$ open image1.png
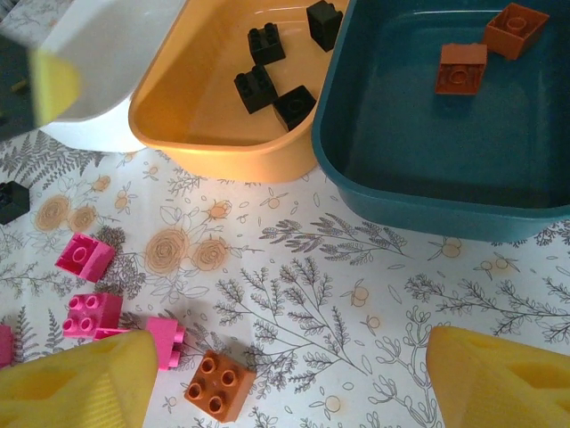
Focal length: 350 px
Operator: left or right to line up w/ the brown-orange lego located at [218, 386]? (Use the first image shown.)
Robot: left
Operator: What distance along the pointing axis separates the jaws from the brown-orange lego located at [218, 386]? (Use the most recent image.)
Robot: 7.7 centimeters
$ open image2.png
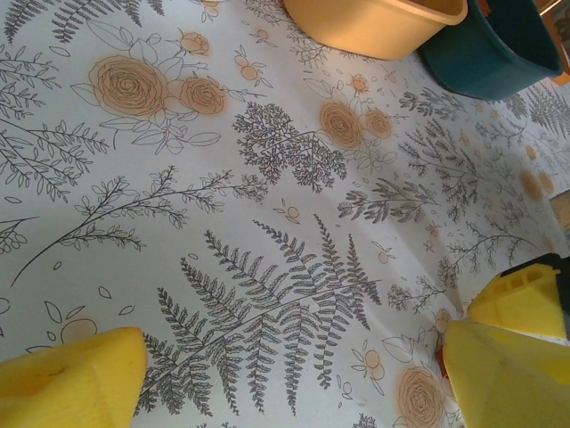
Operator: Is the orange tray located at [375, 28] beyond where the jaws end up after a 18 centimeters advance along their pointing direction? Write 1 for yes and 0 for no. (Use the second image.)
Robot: 1
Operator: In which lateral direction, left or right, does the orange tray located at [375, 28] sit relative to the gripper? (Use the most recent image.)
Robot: right
